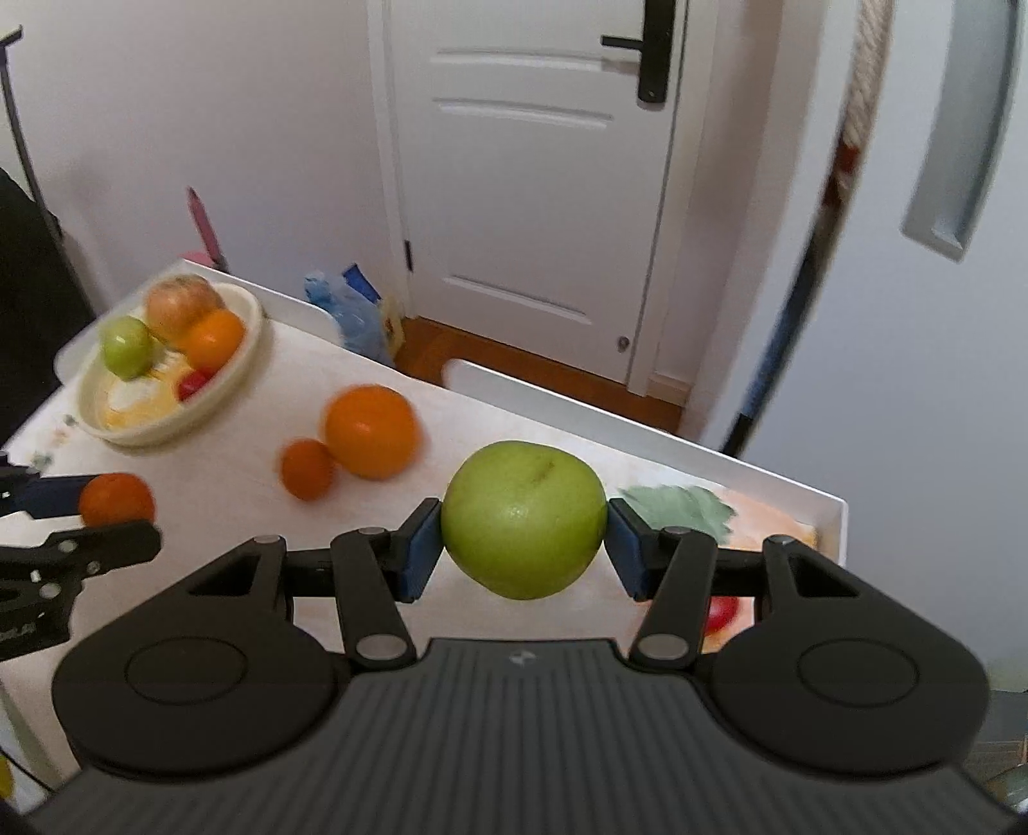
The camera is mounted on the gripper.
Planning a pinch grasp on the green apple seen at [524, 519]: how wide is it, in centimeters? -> 4.4 centimeters
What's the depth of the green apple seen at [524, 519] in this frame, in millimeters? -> 115 millimeters
